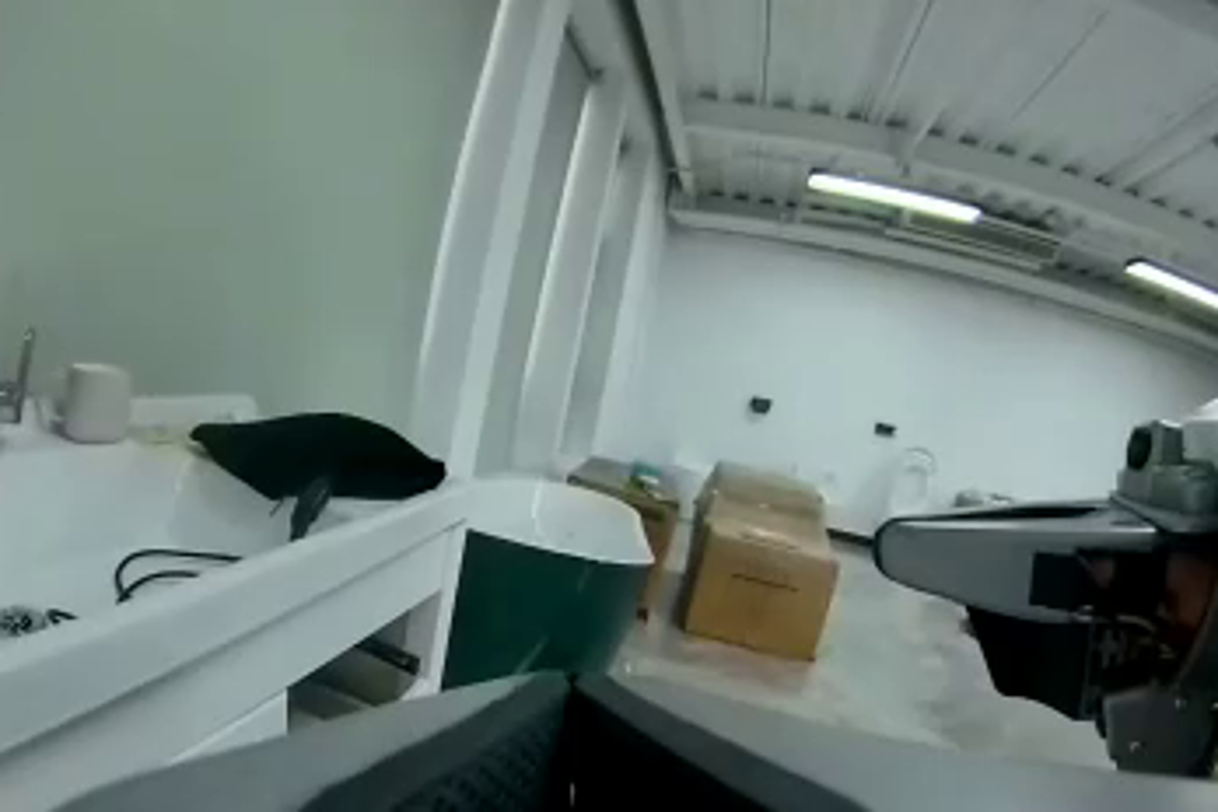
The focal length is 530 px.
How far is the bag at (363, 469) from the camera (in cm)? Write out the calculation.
Physical size ≈ 26.6 cm
Edges: (239, 480), (442, 463)
Apparent size = √((442 - 239)² + (480 - 463)²) = 204 px
Depth = focal length · physical size / apparent size = 530 · 26.6 / 204 = 69.1 cm
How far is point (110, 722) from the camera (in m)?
0.244
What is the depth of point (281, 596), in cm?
38.6
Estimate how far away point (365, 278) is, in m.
1.334
